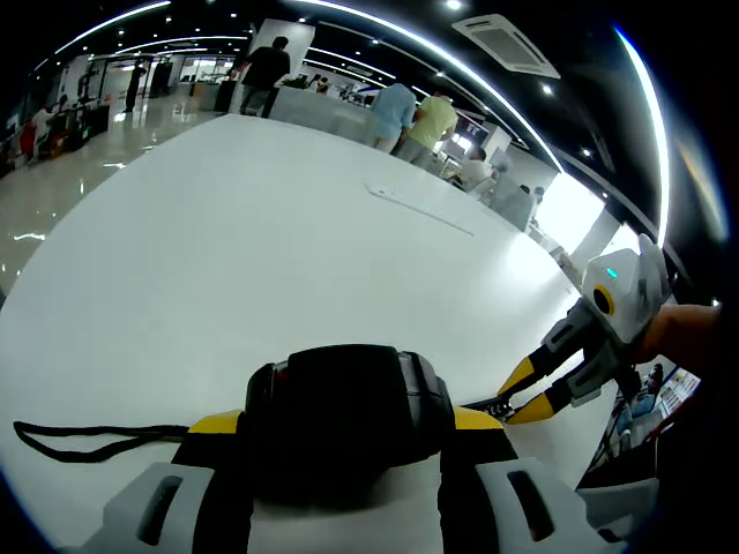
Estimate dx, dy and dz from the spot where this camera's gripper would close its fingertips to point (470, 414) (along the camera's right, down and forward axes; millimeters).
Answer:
(42, -6, -29)

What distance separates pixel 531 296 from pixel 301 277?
401 millimetres

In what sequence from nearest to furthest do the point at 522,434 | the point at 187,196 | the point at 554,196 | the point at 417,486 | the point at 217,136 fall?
the point at 417,486
the point at 522,434
the point at 187,196
the point at 217,136
the point at 554,196

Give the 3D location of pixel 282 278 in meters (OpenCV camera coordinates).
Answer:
(-0.066, -0.009, 0.194)

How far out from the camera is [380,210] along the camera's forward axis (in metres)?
0.35

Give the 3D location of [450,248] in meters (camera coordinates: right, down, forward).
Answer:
(0.134, -0.063, 0.352)

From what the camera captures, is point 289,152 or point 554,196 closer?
point 289,152

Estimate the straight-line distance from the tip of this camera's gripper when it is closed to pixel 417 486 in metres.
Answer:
0.07

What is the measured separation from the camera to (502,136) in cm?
403.5

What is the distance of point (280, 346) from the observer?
15.4cm

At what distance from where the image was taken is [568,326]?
18.6 centimetres

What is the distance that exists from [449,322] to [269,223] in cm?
21.0

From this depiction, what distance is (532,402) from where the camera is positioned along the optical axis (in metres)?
0.17

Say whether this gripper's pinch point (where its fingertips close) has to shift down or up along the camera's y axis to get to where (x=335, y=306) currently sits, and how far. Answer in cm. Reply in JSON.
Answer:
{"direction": "up", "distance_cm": 4.6}

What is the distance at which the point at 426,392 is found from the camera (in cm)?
7.3

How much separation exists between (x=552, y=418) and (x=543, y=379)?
5.5 centimetres

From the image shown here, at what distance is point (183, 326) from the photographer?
0.435 ft

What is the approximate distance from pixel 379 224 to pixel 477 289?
0.16 m

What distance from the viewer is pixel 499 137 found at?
403.9cm

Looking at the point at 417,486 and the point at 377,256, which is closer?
the point at 417,486

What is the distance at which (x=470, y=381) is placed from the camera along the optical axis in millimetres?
192

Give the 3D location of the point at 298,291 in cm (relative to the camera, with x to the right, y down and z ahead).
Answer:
(-5.1, 0.1, 19.1)

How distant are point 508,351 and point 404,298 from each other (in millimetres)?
142

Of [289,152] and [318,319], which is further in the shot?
[289,152]

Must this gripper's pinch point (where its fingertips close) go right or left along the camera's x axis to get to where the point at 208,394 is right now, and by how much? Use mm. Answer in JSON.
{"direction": "left", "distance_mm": 93}

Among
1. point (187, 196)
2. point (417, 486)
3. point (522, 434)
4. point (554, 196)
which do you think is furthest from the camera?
point (554, 196)

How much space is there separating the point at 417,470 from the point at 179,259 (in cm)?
24.0
